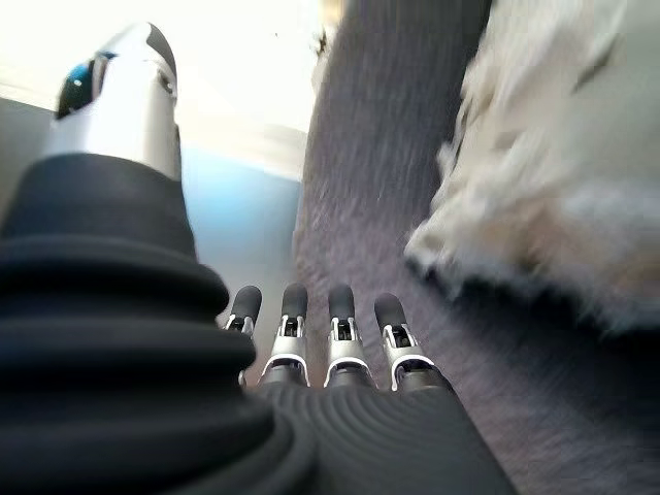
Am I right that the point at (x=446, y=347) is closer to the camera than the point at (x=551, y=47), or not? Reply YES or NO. NO.
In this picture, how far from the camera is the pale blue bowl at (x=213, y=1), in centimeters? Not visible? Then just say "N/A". N/A
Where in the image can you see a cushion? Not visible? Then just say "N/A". (x=557, y=166)
